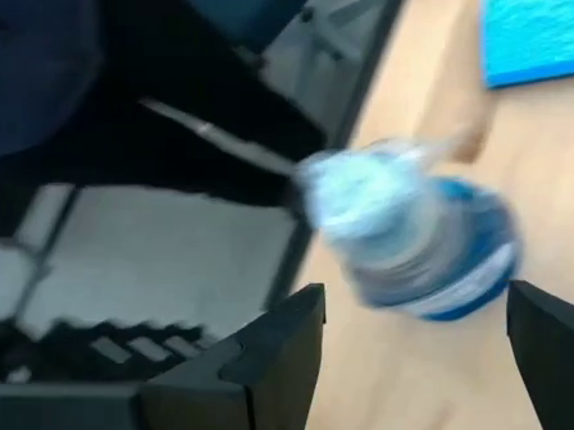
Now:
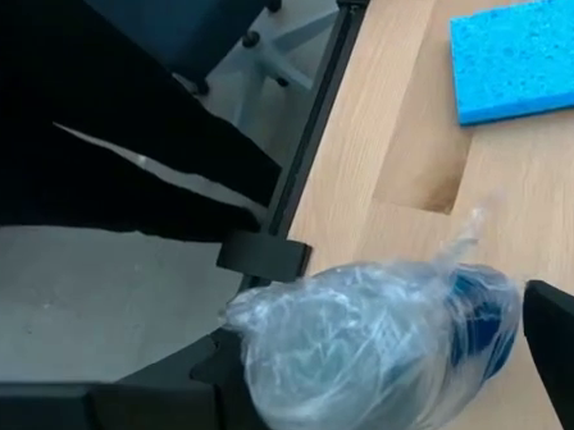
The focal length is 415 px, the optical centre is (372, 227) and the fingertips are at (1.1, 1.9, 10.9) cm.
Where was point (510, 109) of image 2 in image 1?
[534, 72]
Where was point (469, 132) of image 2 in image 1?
[496, 94]
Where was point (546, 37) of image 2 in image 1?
[569, 8]
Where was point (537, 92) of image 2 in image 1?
[559, 57]
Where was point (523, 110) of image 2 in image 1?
[546, 74]
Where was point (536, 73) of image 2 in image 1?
[559, 40]
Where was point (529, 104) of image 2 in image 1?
[552, 68]
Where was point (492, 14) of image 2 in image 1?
out of view
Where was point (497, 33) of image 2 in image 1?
[524, 5]
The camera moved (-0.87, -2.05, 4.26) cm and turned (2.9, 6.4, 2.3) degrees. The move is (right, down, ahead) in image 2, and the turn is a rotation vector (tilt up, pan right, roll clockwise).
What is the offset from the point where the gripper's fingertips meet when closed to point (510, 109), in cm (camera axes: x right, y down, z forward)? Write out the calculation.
In image 1: (534, 72)
Lens distortion: small
Corrected for the turn = (534, 72) rotated by (-2.9, -6.4, -2.3) degrees = (475, 95)
Disparity in x = 475 - 510 = -35 px
Pixels from centre = 475 - 372 = 103 px
Depth = (focal length × move right - pixels from centre × move ahead) / disparity = (415 × (-0.87) - 103 × 4.26) / (-35) = (-361.05 - 438.78) / (-35) = -799.83 / (-35) = 22.9 cm
Right of the camera = (x - centre x) × depth / focal length = (510 - 372) × 22.9 / 415 = 7.6 cm
Down from the camera = (y - centre y) × depth / focal length = (109 - 227) × 22.9 / 415 = -6.5 cm
From the fingertips = (right, down, depth) - fingertips = (7.6, -6.5, 22.9) - (1.1, 1.9, 10.9) = (6.5, -8.4, 12.0) cm
Would closing now pinch that exact spot? no
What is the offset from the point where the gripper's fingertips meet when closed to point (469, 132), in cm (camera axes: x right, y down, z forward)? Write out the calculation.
In image 1: (496, 94)
Lens distortion: small
Corrected for the turn = (496, 94) rotated by (-2.9, -6.4, -2.3) degrees = (441, 116)
Disparity in x = 441 - 469 = -28 px
Pixels from centre = 441 - 372 = 69 px
Depth = (focal length × move right - pixels from centre × move ahead) / disparity = (415 × (-0.87) - 69 × 4.26) / (-28) = (-361.05 - 293.94) / (-28) = -654.99 / (-28) = 23.4 cm
Right of the camera = (x - centre x) × depth / focal length = (469 - 372) × 23.4 / 415 = 5.5 cm
Down from the camera = (y - centre y) × depth / focal length = (132 - 227) × 23.4 / 415 = -5.4 cm
From the fingertips = (right, down, depth) - fingertips = (5.5, -5.4, 23.4) - (1.1, 1.9, 10.9) = (4.4, -7.3, 12.5) cm
Would closing now pinch that exact spot? no
